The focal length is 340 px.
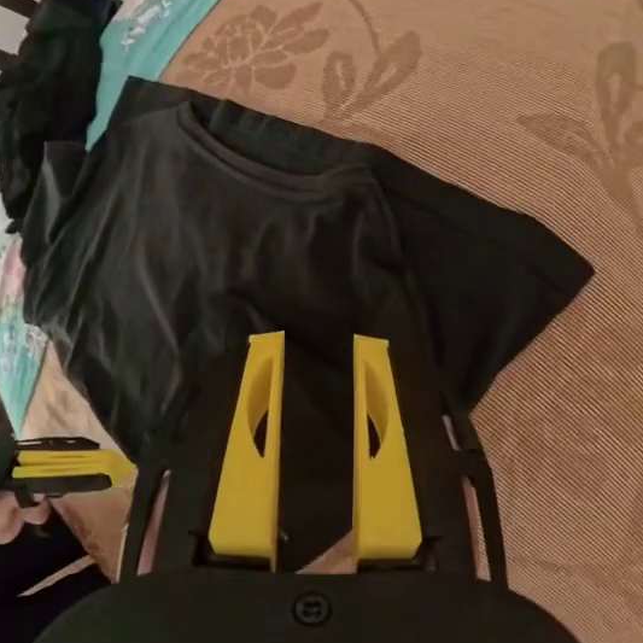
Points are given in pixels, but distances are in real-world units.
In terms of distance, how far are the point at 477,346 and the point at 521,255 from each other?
0.199 feet

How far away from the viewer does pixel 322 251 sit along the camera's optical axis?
224mm

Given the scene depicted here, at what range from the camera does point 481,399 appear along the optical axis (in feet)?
0.652

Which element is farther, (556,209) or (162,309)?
(162,309)

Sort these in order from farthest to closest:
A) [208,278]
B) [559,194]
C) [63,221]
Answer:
[63,221] > [208,278] > [559,194]

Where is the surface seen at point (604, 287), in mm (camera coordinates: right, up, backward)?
(179, 24, -171)

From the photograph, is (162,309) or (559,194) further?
(162,309)

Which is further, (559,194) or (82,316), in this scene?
(82,316)

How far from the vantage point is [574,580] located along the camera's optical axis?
156 mm

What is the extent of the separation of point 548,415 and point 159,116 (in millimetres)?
444

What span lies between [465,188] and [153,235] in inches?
10.97

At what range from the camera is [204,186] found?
285mm

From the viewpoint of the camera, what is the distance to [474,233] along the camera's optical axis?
0.197 m

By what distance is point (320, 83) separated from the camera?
258 millimetres

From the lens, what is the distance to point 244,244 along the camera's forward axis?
0.261m

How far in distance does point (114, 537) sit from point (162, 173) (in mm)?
431

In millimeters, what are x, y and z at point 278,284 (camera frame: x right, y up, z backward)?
(-31, 27, -241)

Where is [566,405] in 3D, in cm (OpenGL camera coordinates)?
(15.5, -5.0, -17.7)

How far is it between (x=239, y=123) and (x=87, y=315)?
0.268 meters

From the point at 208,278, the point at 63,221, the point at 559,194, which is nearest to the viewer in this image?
the point at 559,194

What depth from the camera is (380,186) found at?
215 mm

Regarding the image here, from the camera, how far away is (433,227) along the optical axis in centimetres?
20.9

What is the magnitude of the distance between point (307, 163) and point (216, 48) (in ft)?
0.754
